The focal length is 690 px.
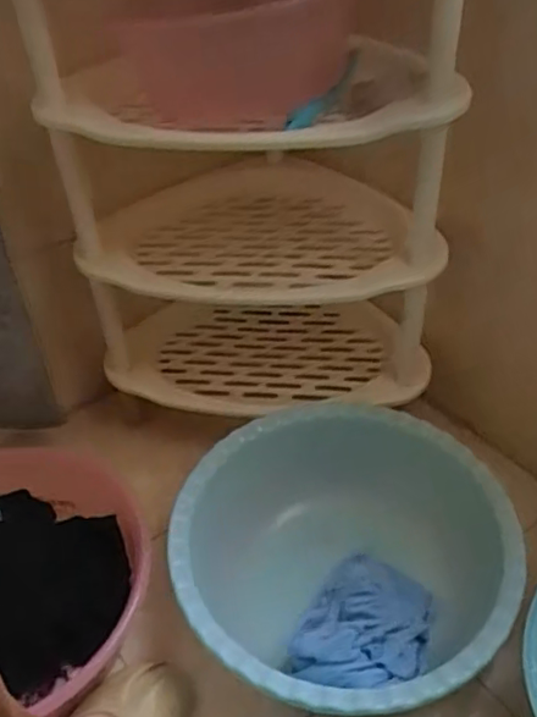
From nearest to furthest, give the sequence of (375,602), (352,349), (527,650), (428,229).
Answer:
(527,650) → (375,602) → (428,229) → (352,349)

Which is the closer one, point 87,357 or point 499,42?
point 499,42

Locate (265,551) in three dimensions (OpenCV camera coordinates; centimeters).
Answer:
(-0.4, 24.1, 86.2)

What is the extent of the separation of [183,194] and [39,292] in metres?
0.263

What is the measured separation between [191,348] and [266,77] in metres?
0.425

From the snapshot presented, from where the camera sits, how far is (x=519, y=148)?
0.726 m

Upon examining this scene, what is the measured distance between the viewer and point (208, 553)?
0.806 meters

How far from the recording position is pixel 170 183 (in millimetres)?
1021

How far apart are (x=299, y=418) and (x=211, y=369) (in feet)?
0.658

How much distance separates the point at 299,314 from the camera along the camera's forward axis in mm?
1098

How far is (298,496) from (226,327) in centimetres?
31.8

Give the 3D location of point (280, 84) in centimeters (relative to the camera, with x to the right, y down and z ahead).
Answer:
(1.5, -34.2, 85.6)

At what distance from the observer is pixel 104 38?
75.2 centimetres

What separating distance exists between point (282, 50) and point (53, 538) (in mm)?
606

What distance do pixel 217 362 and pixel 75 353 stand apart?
25.9cm

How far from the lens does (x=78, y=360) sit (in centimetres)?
114.5

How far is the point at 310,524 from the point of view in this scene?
2.871 ft

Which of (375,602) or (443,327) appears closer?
(375,602)

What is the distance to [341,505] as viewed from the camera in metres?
0.870

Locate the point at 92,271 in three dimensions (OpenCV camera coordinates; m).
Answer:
(-0.223, -0.110, 0.863)

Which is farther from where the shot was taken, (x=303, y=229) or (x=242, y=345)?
(x=242, y=345)

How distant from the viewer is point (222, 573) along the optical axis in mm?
809

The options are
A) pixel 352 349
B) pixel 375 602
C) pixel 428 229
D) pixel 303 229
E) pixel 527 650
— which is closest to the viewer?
pixel 527 650
